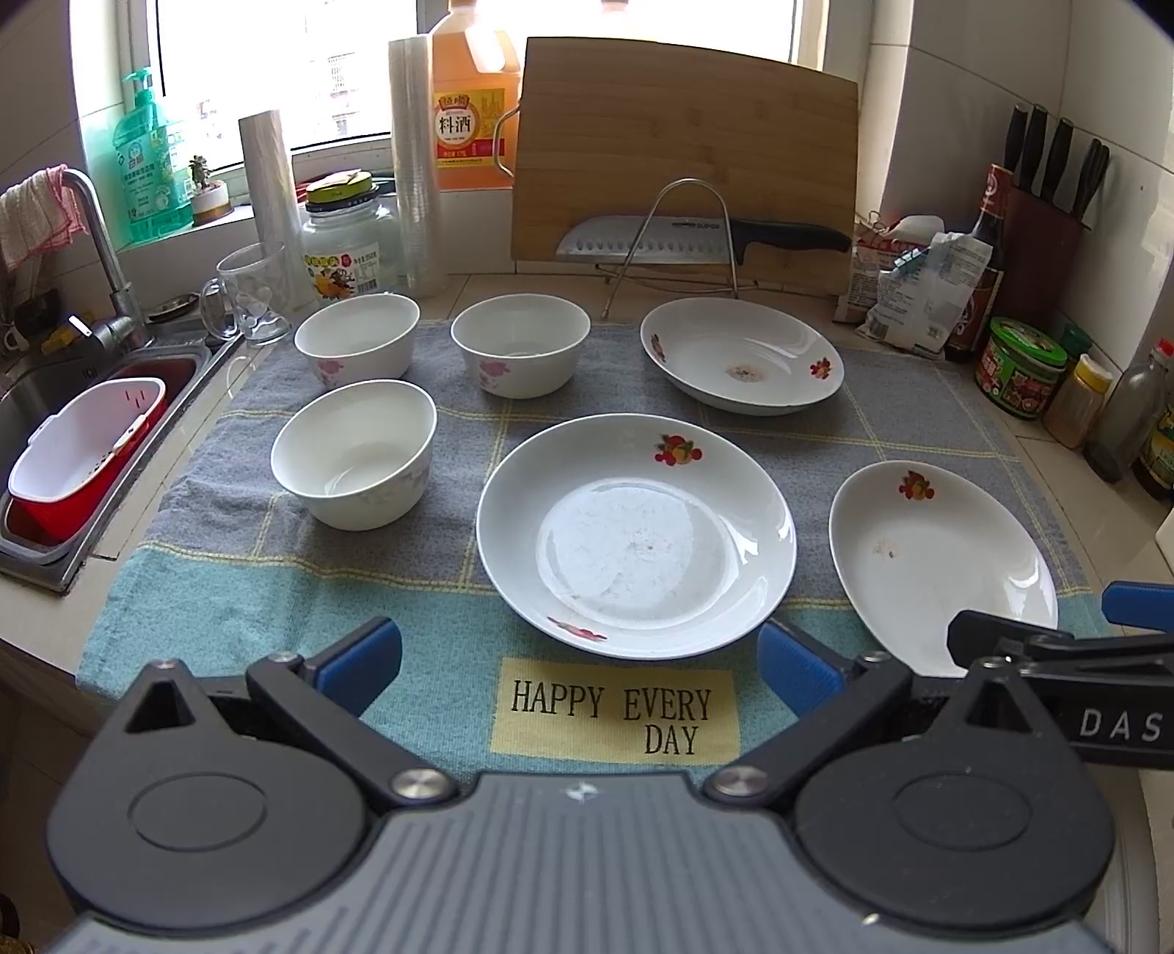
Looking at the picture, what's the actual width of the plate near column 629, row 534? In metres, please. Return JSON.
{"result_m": 0.179}
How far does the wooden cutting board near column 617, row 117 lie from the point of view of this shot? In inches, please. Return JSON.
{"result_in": 17.5}
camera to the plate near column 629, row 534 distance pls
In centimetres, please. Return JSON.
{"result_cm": 32.8}
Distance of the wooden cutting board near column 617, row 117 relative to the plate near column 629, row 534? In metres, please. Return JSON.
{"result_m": 0.410}
